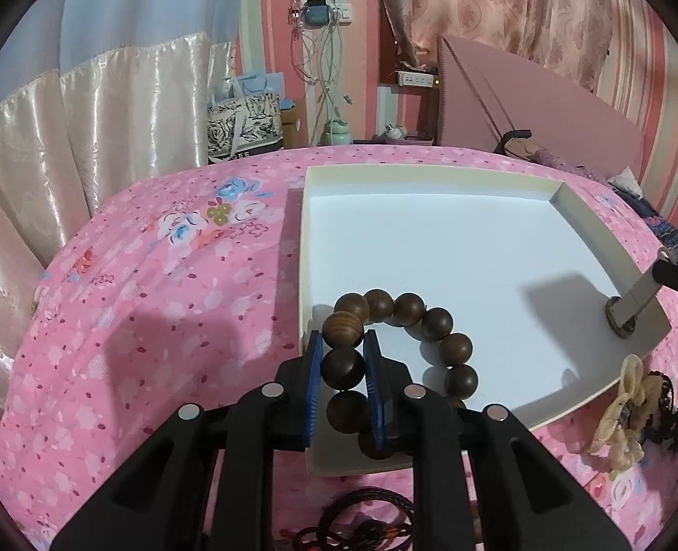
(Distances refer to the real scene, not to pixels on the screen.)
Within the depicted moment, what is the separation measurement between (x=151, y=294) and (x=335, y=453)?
162 millimetres

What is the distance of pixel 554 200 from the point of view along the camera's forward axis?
261 mm

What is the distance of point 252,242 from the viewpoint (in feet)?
0.687

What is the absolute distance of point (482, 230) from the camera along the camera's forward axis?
22.6cm

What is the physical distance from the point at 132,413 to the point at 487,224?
318 millimetres

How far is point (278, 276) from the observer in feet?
0.614

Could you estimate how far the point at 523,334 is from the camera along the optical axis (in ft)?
0.496

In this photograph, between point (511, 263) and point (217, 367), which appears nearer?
point (217, 367)

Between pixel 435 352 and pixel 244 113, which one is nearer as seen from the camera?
pixel 435 352

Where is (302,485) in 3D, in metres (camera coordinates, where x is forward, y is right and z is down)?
(0.098, -0.017, 0.098)

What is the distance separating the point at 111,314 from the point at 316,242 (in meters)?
0.174

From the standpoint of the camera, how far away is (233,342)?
0.149 metres

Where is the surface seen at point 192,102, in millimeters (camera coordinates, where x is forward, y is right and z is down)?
(403, -291, -342)

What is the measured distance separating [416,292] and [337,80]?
1.018 m

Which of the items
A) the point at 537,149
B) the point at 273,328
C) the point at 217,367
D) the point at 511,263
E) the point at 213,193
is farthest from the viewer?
the point at 537,149

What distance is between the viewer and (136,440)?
98mm

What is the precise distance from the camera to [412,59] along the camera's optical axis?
31.41 inches

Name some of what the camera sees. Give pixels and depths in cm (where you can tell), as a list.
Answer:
- shallow white tray [433,178]: 25.2 cm
- brown wooden bead bracelet [428,318]
- dark corded necklace [352,533]
